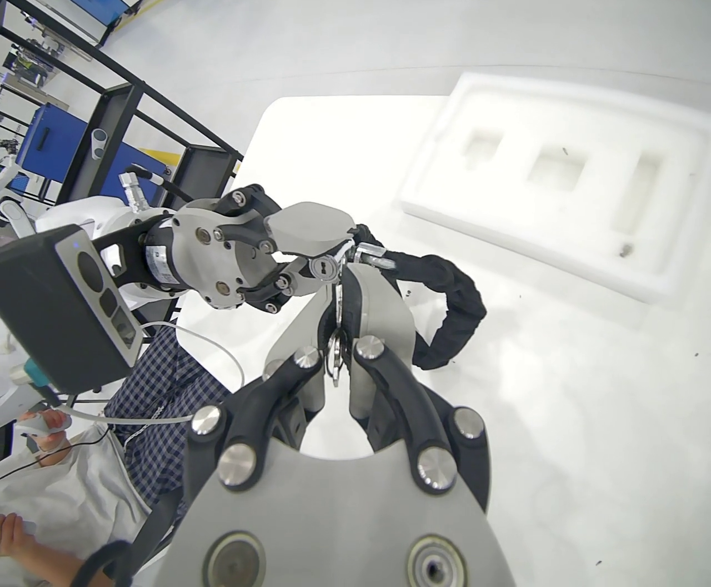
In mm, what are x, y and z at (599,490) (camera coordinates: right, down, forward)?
(260, 212, 239)

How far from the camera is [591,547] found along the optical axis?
0.229 metres

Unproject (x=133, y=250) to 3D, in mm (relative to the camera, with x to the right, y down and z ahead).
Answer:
(-150, -23, 184)

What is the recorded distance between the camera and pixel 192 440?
0.063 m

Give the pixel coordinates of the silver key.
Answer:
[335, 339]

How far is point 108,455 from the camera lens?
1.998ft

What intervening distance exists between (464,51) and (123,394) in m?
1.705

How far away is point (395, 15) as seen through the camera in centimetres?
123.3

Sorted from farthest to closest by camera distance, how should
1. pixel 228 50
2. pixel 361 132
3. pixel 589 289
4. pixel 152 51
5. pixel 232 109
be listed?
pixel 152 51 > pixel 228 50 > pixel 232 109 > pixel 361 132 > pixel 589 289

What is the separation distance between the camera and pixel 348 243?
0.154 meters

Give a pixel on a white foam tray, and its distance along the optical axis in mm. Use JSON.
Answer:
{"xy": [556, 183], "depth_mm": 284}

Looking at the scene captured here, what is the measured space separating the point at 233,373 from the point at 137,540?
427mm

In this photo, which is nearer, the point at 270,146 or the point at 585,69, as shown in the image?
the point at 270,146

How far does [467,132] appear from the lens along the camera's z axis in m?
0.340

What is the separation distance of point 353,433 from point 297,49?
2.001m

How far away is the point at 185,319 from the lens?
23.11 inches

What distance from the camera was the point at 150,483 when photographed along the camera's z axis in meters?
0.571

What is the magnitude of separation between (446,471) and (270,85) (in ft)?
6.605

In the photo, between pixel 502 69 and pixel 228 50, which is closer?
pixel 502 69
